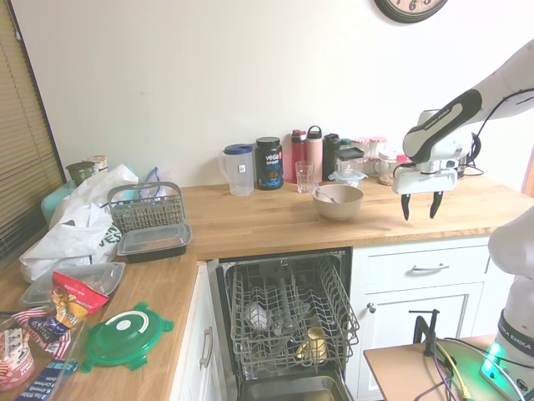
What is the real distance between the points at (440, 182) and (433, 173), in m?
0.05
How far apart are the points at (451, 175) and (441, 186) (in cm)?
4.3
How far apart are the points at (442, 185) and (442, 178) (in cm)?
2.4
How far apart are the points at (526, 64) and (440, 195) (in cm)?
50.5
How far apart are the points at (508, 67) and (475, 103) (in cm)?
8.4
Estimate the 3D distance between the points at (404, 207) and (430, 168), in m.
0.15
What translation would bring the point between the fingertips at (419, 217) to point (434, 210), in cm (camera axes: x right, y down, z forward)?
4.1, -2.3, -1.7
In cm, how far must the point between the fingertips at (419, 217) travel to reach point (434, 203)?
6.5
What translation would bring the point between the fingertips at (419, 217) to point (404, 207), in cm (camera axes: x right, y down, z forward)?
-5.7, -3.3, -1.7
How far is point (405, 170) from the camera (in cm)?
102.5
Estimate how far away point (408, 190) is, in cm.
104.0
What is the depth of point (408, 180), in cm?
102.9
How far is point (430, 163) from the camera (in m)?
0.99
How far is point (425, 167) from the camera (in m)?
1.00
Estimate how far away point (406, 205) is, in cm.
106.6
